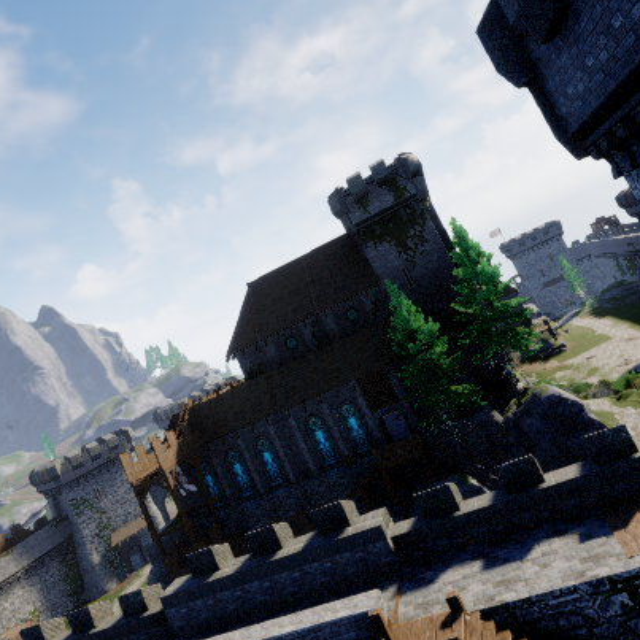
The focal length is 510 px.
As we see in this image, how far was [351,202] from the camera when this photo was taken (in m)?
41.9

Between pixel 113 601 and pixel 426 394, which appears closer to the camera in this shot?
pixel 426 394

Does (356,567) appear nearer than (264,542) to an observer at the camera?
Yes

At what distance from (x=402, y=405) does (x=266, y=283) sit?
16.9 metres

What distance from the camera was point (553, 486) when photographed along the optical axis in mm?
17852

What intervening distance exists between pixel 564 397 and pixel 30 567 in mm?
62308

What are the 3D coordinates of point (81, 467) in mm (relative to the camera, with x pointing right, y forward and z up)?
(-31522, 67593, -19078)

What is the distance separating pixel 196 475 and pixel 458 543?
31537mm

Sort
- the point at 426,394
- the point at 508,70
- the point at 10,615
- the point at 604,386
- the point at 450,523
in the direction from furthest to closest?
1. the point at 10,615
2. the point at 604,386
3. the point at 426,394
4. the point at 450,523
5. the point at 508,70

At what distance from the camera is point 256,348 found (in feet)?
149

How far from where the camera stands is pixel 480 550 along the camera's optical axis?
59.6ft

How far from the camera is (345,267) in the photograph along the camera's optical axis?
44.5 metres

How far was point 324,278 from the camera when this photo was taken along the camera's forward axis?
44983 millimetres

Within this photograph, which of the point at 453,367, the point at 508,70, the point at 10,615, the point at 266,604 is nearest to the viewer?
the point at 508,70

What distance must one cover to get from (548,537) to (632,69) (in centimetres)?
1457

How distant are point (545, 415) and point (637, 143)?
95.6ft

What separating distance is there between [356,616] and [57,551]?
207 ft

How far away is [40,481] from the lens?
226 feet

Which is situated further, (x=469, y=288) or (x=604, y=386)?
(x=604, y=386)

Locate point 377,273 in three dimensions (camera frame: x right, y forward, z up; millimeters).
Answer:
(4658, 42642, 4046)

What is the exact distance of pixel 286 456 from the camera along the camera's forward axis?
4299 cm

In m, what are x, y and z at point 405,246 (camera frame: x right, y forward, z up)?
(6.95, 41.91, 6.20)

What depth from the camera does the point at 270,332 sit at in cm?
4523
